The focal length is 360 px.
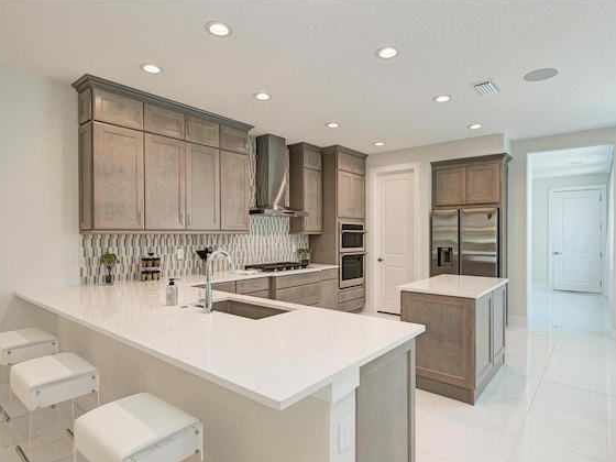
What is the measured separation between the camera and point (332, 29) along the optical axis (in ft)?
7.69

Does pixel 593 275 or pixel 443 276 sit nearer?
pixel 443 276

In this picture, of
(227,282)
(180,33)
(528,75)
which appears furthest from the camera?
(227,282)

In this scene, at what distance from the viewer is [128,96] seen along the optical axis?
329 cm

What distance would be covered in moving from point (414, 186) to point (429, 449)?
412 cm

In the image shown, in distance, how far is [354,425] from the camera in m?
1.42

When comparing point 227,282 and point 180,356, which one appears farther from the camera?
point 227,282

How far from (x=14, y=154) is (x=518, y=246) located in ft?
19.5

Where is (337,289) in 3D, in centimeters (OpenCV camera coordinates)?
(44, 89, 548)

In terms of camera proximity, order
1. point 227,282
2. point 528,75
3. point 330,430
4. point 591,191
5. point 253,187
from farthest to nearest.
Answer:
point 591,191
point 253,187
point 227,282
point 528,75
point 330,430

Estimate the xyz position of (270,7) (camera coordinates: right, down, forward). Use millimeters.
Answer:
(-225, -1319, 2122)

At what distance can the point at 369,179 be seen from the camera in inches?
244

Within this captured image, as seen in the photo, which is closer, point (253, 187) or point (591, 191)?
point (253, 187)

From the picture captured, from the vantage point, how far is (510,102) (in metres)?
3.73

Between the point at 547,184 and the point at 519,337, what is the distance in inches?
206

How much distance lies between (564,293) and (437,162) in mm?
5209

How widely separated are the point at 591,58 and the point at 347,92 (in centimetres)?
192

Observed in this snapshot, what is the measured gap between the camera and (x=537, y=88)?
3346mm

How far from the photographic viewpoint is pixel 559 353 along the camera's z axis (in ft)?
13.4

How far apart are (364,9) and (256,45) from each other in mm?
816

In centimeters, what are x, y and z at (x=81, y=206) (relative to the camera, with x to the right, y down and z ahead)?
(-203, -22, 323)

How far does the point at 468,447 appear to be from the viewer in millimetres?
2325

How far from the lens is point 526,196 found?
5.16 meters
